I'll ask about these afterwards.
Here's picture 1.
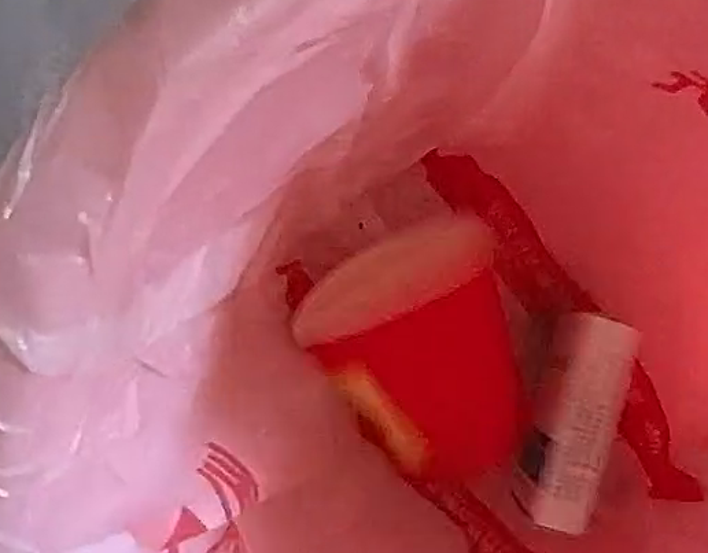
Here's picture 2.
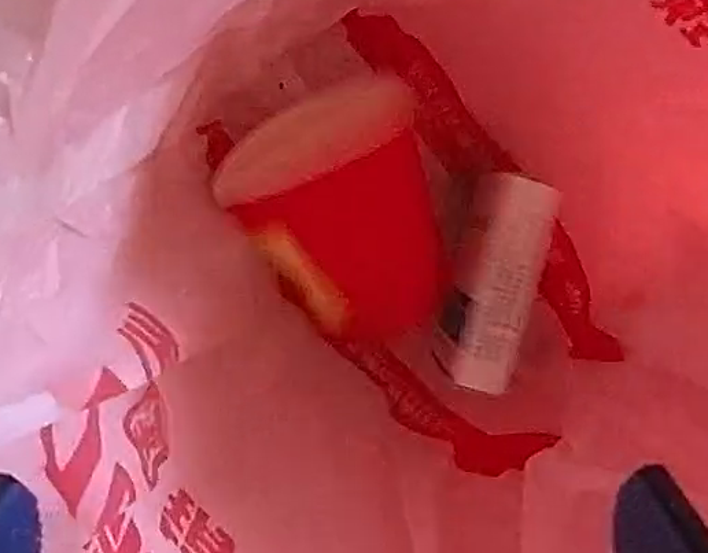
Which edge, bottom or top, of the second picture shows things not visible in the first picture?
Bottom
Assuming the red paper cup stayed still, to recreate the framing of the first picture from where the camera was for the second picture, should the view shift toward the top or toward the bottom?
Toward the top
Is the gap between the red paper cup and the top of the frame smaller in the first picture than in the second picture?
No
